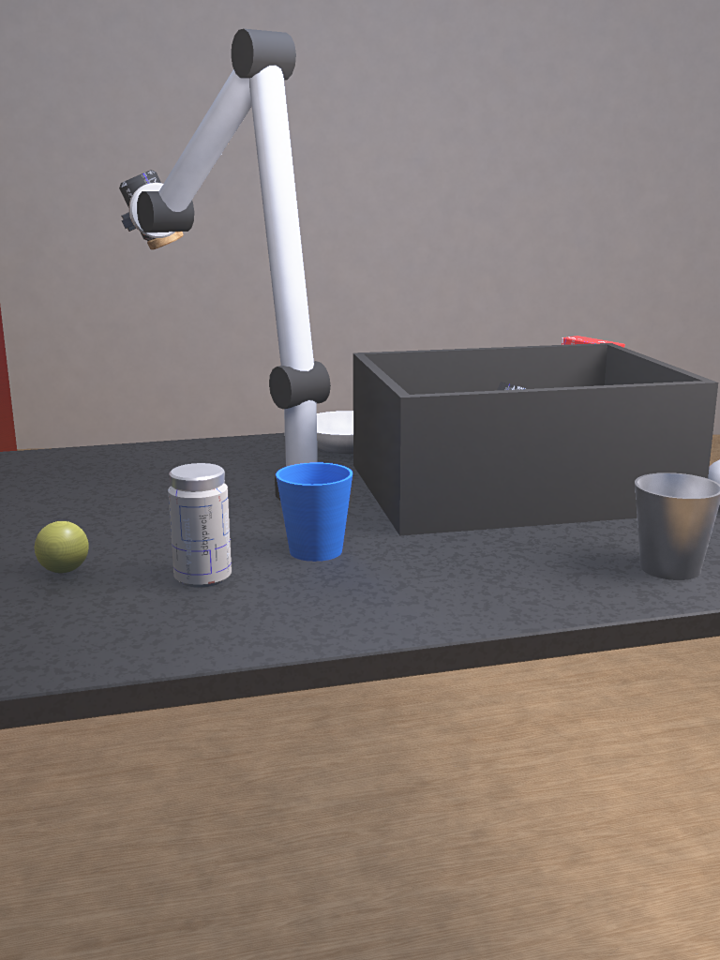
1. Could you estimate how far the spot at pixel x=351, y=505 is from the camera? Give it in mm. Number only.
1269
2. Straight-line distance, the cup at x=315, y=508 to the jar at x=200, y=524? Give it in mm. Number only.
134
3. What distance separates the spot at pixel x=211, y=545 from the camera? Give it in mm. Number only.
1003
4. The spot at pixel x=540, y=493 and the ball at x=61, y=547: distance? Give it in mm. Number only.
563
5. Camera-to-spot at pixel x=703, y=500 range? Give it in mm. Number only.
993
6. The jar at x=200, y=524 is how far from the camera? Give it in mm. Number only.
993
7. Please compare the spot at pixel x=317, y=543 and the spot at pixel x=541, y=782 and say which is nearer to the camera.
spot at pixel x=317, y=543
